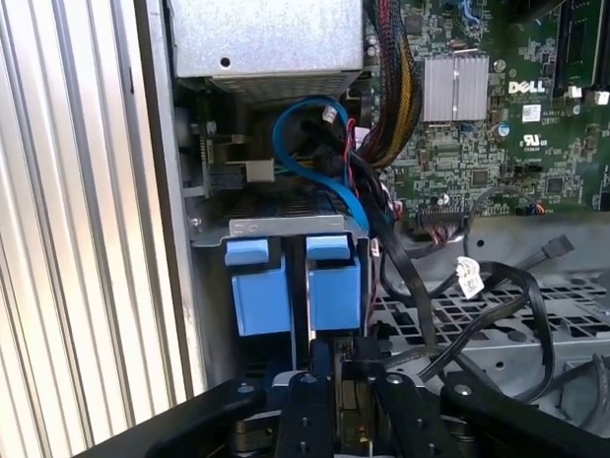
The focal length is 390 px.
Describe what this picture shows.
A black gripper reaches into an open computer case with a green circuit board, loose cables and two blue plastic parts, next to a ridged, light-coloured surface.
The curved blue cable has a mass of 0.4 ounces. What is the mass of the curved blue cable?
The curved blue cable has a mass of 0.4 ounces.
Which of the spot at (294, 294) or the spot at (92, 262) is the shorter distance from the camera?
The spot at (294, 294)
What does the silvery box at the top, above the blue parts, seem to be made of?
It seems to be made of metal.
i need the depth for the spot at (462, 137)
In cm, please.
28 centimetres
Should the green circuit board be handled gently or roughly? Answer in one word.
Gently
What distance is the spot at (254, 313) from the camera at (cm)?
16 centimetres
